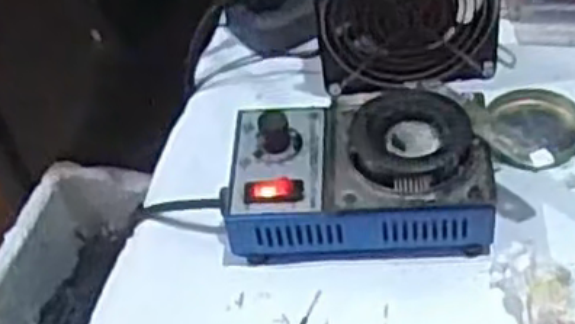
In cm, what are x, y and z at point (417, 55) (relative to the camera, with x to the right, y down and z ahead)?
(8.6, -7.1, 62.8)

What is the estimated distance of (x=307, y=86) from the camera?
667mm

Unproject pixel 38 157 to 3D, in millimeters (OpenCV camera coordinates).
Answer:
(-259, -2, 1056)

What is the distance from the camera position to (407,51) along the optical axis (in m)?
0.63

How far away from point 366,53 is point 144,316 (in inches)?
8.73

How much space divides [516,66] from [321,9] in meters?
0.15

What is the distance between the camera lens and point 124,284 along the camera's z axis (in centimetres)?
55.8

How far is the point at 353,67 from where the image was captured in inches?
24.76

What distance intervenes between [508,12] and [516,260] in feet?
0.79

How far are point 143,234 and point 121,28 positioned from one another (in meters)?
0.29

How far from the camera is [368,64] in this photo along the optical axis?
62.7 cm

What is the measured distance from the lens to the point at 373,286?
53.2cm

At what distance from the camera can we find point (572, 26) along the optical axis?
0.67 meters

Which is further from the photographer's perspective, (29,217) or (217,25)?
(29,217)

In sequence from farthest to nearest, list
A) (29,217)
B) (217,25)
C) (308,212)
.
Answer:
(29,217), (217,25), (308,212)

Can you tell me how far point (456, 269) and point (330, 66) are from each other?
0.18 metres

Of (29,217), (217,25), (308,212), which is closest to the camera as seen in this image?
(308,212)

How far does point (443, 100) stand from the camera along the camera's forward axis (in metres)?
0.54

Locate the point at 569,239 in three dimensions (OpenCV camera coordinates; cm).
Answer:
(16.6, 4.5, 53.8)

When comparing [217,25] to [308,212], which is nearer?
[308,212]

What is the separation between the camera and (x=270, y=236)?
0.53 metres

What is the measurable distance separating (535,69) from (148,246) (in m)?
0.29
